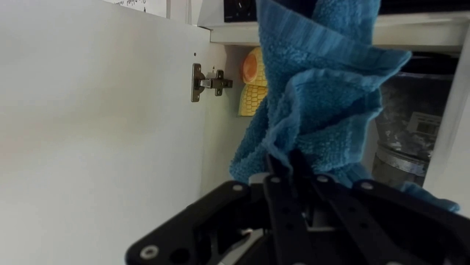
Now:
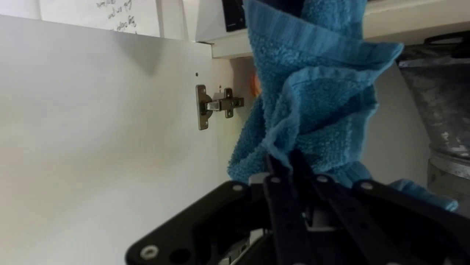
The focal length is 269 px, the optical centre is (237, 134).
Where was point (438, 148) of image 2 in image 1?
[382, 143]
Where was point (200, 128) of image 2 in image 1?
[192, 100]
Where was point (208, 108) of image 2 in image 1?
[201, 84]
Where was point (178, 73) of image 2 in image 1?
[179, 51]
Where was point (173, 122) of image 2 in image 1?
[170, 91]
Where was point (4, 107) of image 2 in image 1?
[46, 58]
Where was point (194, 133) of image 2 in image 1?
[185, 104]
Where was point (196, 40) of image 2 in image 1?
[198, 25]
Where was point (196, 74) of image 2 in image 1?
[195, 54]
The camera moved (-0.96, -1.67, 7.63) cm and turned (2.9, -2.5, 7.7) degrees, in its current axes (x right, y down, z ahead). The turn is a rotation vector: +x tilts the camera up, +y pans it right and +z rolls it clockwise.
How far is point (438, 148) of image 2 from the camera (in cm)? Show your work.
Same point in image 1: (382, 143)
Lens distortion: small
Without the rotation = (382, 143) rotated by (-2.9, 2.5, -7.7) degrees = (398, 136)
Parallax in x = 398 - 438 = -40 px
Pixels from centre = 398 - 237 = 161 px
Depth = (focal length · move right - pixels from centre · move ahead) / parallax = (269 · (-0.96) - 161 · 7.63) / (-40) = (-258.24 - 1228.43) / (-40) = -1486.67 / (-40) = 37.2 cm
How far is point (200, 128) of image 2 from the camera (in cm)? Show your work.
Same point in image 1: (192, 100)
Lens distortion: small
Without the rotation = (192, 100) rotated by (-2.9, 2.5, -7.7) degrees = (201, 119)
Parallax in y = 119 - 128 = -9 px, too small to triangulate
Estimated depth ≈ 40.4 cm
